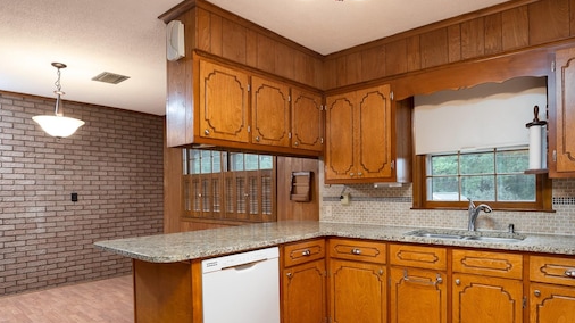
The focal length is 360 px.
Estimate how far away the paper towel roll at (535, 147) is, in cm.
242.6
